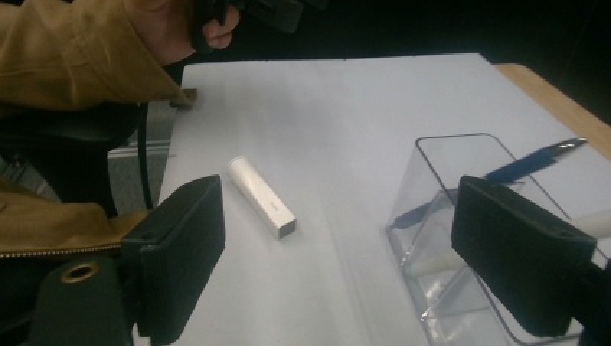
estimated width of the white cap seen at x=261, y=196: 22 mm.
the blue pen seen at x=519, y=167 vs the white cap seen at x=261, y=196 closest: The blue pen.
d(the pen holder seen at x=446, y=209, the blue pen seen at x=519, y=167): 57 mm.
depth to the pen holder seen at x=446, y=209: 182 mm.
